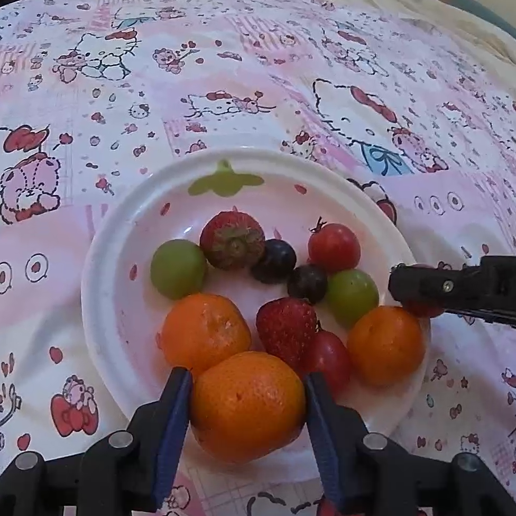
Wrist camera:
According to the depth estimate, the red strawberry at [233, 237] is 16.3 centimeters from the camera.
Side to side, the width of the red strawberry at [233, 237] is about 3.4 centimeters.
